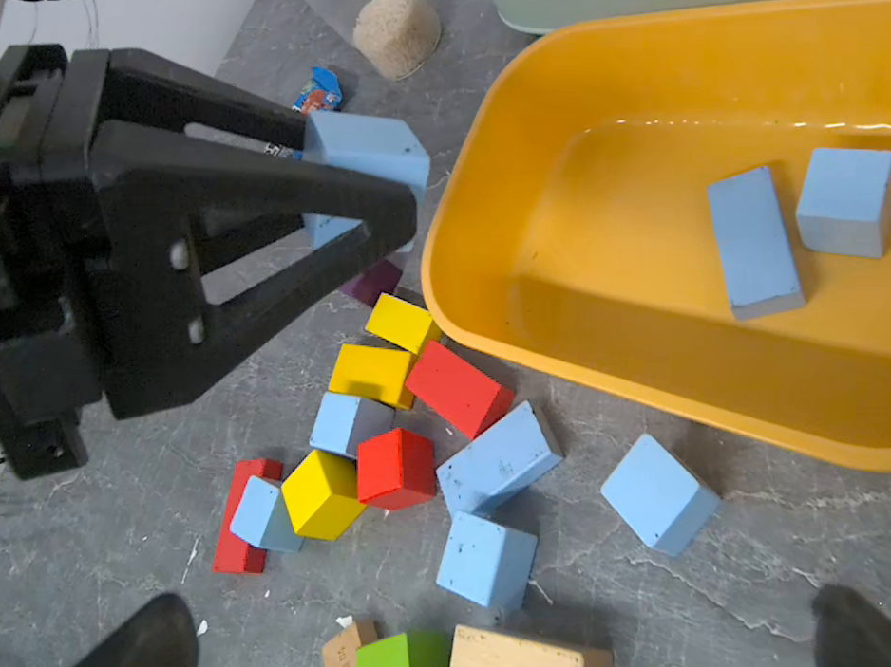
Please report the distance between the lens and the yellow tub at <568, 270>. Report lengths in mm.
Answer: ~342 mm
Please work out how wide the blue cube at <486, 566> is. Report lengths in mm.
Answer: ~39 mm
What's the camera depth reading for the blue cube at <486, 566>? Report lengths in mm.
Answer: ~271 mm
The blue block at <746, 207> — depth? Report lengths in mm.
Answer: ~285 mm
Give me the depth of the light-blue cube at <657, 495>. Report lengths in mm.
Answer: ~245 mm
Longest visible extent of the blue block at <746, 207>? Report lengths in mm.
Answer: ~62 mm
